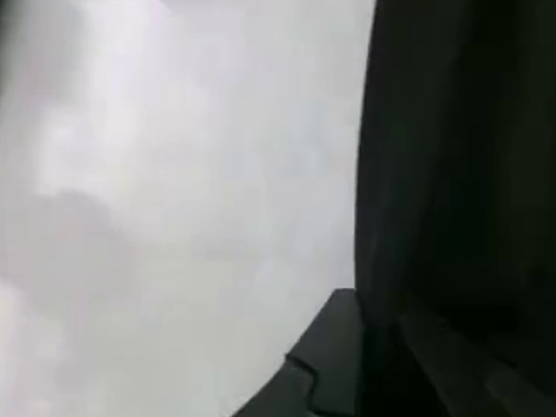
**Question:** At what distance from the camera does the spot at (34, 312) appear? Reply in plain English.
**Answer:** Close to 0.182 m.

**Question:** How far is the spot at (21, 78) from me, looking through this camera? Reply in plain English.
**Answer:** Depth: 0.202 m.

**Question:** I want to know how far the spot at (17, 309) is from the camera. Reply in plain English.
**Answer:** 0.184 m, roughly.

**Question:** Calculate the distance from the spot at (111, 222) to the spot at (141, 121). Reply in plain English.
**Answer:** Straight line: 0.034 m.

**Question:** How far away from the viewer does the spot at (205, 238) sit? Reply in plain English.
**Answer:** 0.163 m from the camera.

